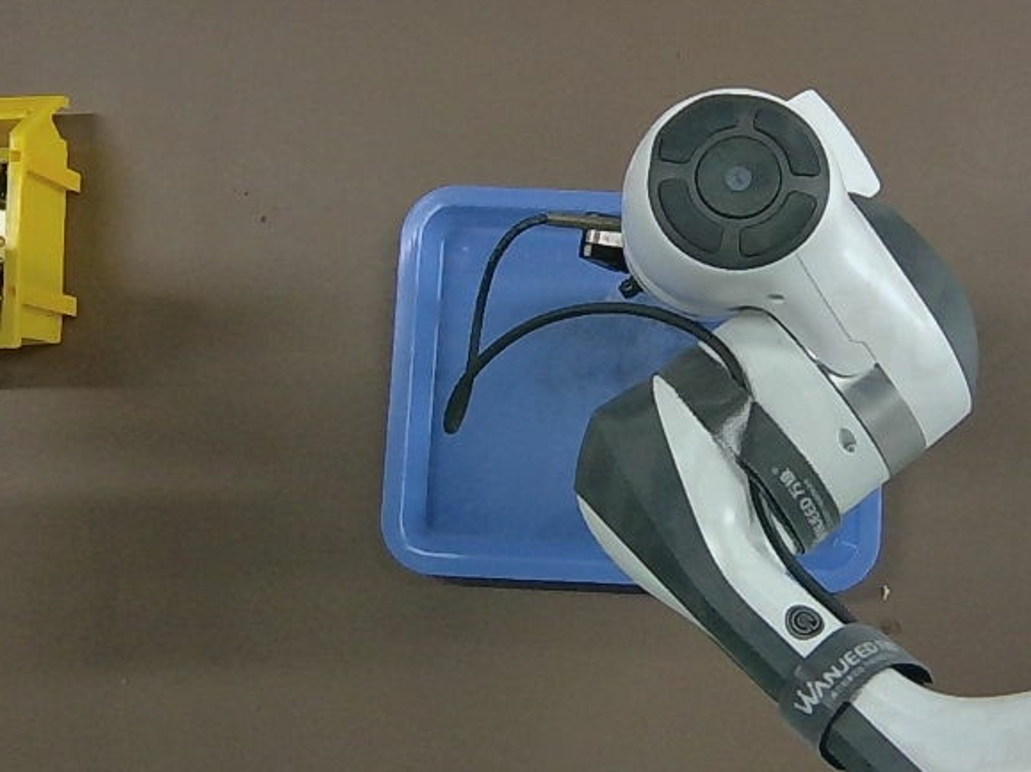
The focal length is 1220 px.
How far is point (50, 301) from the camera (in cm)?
83.1
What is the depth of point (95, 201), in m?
0.86
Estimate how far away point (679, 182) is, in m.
0.46
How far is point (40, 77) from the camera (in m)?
0.88
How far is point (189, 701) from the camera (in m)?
0.83
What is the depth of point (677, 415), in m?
0.49
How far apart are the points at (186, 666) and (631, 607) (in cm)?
30.5
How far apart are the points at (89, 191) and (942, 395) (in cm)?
65.0
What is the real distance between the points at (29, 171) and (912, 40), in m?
0.62
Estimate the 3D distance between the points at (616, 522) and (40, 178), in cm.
56.0
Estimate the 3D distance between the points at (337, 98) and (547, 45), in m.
0.16
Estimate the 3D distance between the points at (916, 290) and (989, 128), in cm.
42.5
